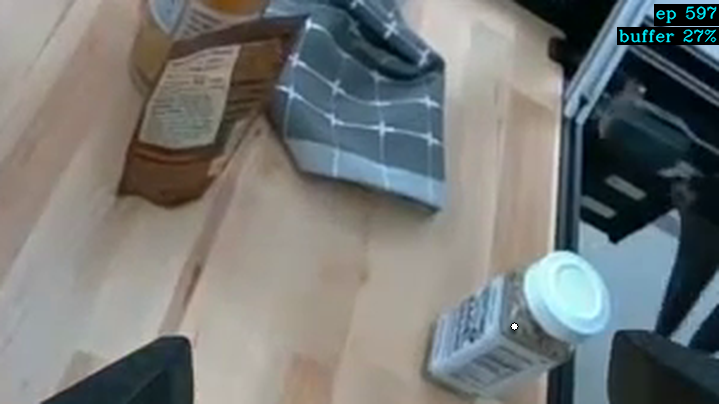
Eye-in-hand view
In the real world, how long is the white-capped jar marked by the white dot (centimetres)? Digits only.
11.2
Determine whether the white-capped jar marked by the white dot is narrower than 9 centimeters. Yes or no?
yes
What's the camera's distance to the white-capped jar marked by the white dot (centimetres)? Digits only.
39.1
